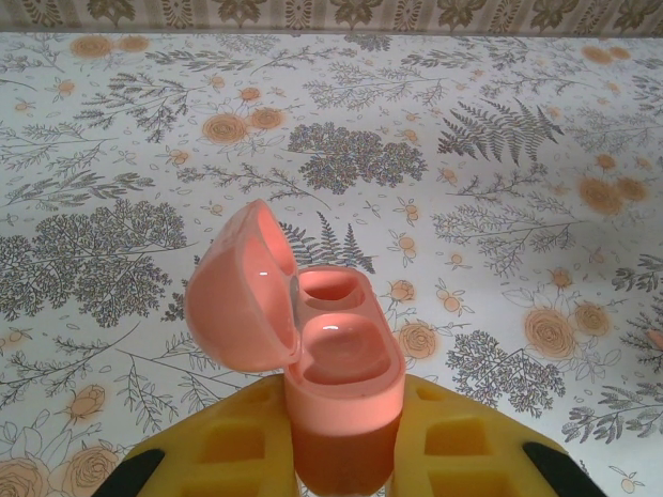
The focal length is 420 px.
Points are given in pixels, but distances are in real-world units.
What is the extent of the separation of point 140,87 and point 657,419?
0.514m

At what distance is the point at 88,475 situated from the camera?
0.233m

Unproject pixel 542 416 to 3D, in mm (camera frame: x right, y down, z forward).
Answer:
(144, 114, 280)

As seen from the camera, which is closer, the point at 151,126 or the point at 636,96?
the point at 151,126

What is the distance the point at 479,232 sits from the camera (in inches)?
14.17

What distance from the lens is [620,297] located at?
0.341 m

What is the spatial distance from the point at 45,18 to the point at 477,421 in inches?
23.53

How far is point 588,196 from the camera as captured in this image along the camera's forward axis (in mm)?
400

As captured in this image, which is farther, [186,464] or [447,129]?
[447,129]

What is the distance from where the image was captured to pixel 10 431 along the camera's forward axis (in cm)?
24.0

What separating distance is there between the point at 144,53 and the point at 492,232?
0.393 metres

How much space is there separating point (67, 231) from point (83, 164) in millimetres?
68

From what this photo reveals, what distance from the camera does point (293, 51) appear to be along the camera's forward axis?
467mm

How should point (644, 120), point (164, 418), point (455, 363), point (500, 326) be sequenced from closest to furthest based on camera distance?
point (164, 418), point (455, 363), point (500, 326), point (644, 120)

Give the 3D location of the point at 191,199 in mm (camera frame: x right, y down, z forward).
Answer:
(-114, -40, 342)

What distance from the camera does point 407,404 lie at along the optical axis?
0.074 meters

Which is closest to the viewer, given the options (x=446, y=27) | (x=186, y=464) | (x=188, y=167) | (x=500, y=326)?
(x=186, y=464)

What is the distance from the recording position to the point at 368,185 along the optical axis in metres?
0.373

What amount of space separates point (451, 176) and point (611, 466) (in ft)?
0.830

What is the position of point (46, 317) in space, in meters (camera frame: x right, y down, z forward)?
(-0.190, 0.046, 0.277)

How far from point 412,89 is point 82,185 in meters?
0.338

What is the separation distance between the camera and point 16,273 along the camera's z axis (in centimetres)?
29.1

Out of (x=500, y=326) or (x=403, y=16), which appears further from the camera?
(x=403, y=16)
